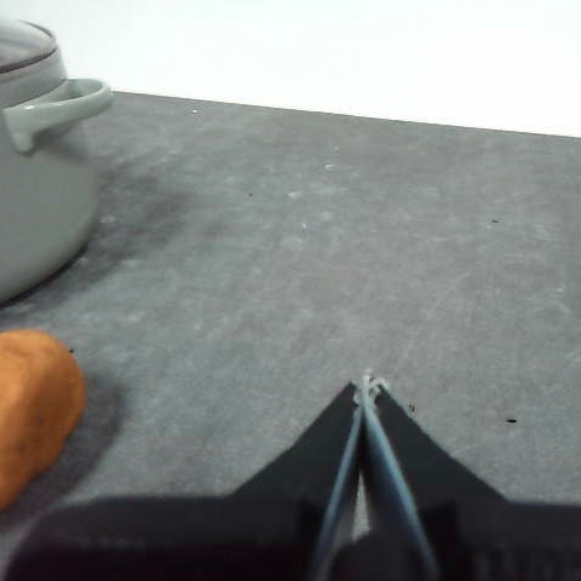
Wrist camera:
Operator: Say whether the arm needs to shift left or right to align with the pot located at column 35, row 202.
Robot: left
Operator: The pot located at column 35, row 202: how far in front of the fingers, along the direction the hand points? Report lengths in centimetres.
Robot: approx. 20.3 centimeters
